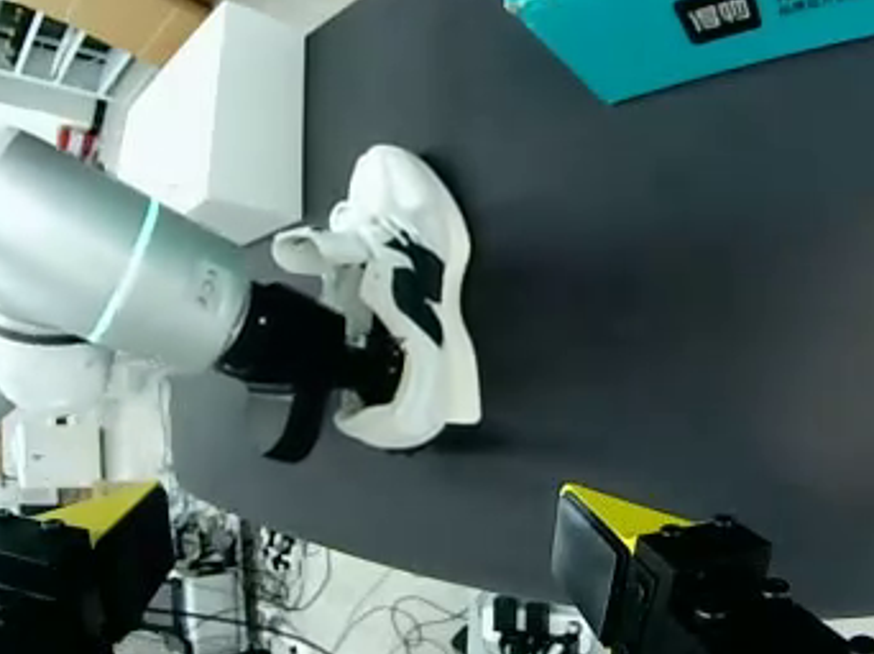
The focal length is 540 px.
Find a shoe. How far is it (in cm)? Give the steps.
Position in the image: (399, 238)
Opposite edges: (350, 189), (440, 431)
Size in the image = √((440 - 350)² + (431 - 189)²) = 258 px
Actual size ≈ 24.3 cm
Distance = focal length · actual size / size in the image = 540 · 24.3 / 258 = 50.9 cm
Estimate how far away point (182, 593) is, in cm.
174.7
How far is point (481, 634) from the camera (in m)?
1.10
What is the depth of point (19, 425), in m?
3.18
